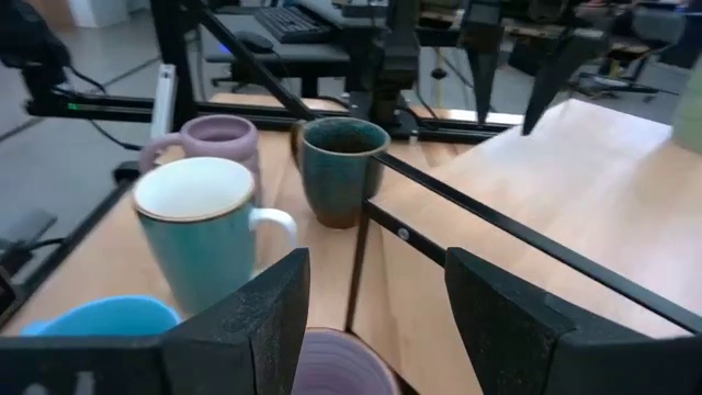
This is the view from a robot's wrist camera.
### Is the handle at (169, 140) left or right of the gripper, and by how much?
212 mm to the left.

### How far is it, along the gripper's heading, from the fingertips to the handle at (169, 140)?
299 mm.

